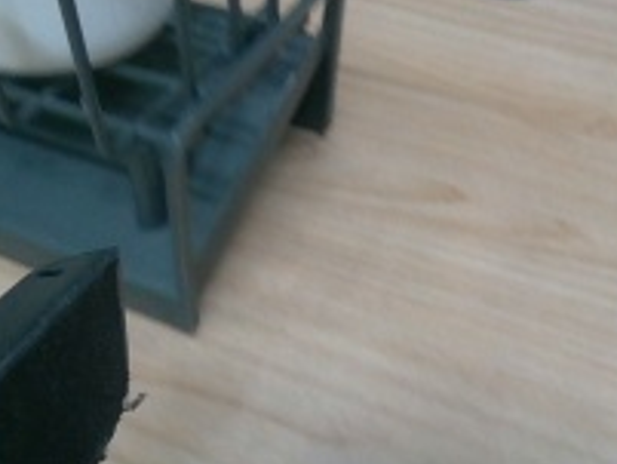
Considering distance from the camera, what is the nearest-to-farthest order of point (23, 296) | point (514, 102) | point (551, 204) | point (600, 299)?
point (23, 296) < point (600, 299) < point (551, 204) < point (514, 102)

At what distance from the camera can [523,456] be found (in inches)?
6.01

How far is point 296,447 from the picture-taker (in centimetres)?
15.3

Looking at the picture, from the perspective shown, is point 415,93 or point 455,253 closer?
point 455,253

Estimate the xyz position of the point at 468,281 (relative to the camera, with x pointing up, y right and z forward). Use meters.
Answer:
(-0.014, 0.046, 0.189)

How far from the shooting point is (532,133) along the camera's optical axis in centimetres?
23.9

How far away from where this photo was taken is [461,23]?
11.54 inches

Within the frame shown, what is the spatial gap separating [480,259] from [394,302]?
0.105 feet

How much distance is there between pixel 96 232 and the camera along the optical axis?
6.87 inches

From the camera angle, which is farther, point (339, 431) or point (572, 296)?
point (572, 296)

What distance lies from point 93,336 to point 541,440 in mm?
116

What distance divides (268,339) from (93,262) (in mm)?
92

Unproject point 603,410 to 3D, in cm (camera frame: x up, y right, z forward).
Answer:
(-4.4, 7.3, 16.2)

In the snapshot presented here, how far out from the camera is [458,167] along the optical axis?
224 mm

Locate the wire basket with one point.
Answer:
[179, 152]

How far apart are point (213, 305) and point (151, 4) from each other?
0.079 metres

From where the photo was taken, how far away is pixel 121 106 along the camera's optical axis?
184mm

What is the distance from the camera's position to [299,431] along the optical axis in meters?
0.155
